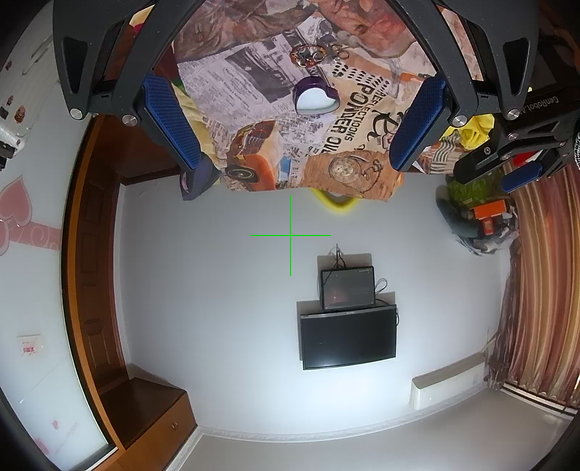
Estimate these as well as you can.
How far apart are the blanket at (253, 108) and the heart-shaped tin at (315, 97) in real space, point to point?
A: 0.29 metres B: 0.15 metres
B
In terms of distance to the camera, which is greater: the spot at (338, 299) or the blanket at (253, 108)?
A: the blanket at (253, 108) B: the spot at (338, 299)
B
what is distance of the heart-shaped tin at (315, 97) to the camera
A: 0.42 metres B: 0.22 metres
A
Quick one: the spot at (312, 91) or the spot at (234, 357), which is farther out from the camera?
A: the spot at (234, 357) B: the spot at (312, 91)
A
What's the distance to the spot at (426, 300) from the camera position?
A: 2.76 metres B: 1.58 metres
B
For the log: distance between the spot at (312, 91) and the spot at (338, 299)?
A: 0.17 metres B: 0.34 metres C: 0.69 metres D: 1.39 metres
D
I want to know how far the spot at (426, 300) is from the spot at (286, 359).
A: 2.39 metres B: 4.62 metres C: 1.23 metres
C
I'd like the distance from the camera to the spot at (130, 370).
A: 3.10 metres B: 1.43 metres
B
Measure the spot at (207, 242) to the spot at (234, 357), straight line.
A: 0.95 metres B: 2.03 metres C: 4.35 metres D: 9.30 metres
A
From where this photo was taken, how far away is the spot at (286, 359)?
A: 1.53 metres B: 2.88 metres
A
